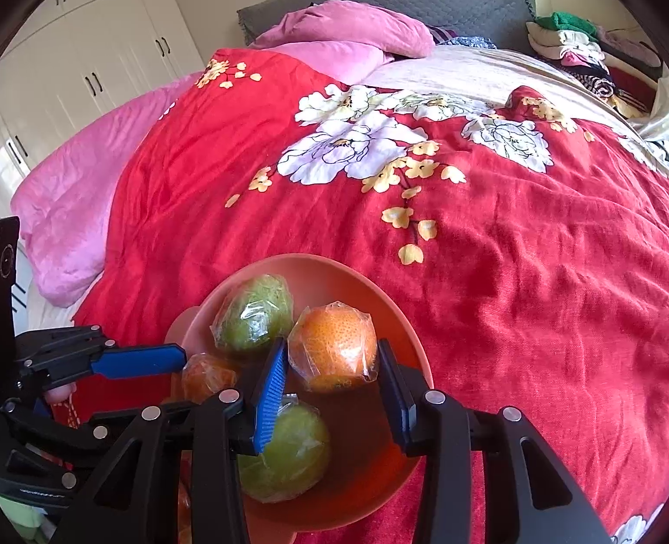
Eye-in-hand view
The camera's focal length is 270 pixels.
Query: Report the depth value at the spot at pixel 465,367. Give it in metres. A rough figure will do. Tell me briefly.
Result: Maybe 0.11 m.
Query: For the log: distance between the salmon-pink bowl located at 394,307 and the spot at pixel 306,106 in metres? A rough figure will do. Tell me briefly.
Result: About 0.37 m apart.
Query: the spot at pixel 306,106 or the spot at pixel 230,332 nearer to camera
Tell me briefly.
Result: The spot at pixel 230,332 is closest.
Query: The salmon-pink bowl located at 394,307: less than 0.1 m from camera?
Result: No.
Query: Now find how far the spot at pixel 465,367 is from the spot at pixel 278,368. Give it in metres. A rough figure will do. Tell me briefly.
Result: Somewhere around 0.09 m.
Query: How far does the spot at pixel 133,370 sit from the spot at pixel 389,201 in metres? A rough figure will do. Tell me briefly.
Result: roughly 0.20 m
Query: How far back from the lens is the spot at pixel 133,370 in metres? A rough figure will do. Tell me briefly.
Result: About 0.11 m.
